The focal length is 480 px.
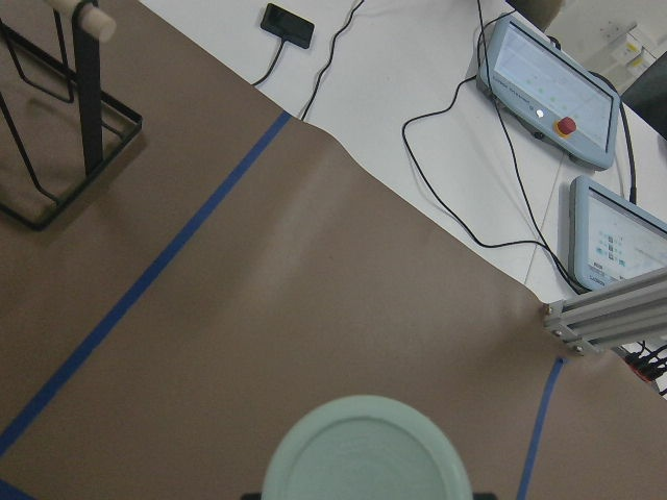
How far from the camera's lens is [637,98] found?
1.238 meters

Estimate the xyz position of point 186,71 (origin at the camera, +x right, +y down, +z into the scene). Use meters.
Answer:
(-0.146, -0.179, 0.479)

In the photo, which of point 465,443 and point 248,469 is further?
point 465,443

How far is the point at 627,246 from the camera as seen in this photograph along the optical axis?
80.2cm

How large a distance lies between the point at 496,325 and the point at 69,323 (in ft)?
1.332

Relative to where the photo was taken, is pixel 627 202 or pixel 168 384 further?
pixel 627 202

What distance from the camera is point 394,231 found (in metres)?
0.511

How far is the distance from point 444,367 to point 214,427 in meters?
0.227

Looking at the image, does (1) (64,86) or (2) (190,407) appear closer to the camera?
(2) (190,407)

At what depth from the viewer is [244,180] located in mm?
460

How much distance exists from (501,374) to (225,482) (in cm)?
29.4

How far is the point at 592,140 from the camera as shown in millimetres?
877

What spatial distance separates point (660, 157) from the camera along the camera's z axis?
3.312ft

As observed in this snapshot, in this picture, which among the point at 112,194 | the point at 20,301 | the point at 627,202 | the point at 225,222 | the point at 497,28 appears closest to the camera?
the point at 20,301

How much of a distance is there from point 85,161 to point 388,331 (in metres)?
0.298

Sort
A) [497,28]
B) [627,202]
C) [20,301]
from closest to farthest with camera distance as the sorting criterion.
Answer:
[20,301] < [627,202] < [497,28]

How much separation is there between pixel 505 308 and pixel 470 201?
9.48 inches

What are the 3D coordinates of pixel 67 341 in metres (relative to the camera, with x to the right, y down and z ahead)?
(-0.194, 0.065, 0.351)

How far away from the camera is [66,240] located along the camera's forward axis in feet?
1.233

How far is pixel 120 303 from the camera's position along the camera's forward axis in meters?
0.375

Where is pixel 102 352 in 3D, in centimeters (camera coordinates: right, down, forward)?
(-17.1, 7.5, 35.8)

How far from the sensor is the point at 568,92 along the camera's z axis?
35.62 inches

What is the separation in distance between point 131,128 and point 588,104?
0.840 meters
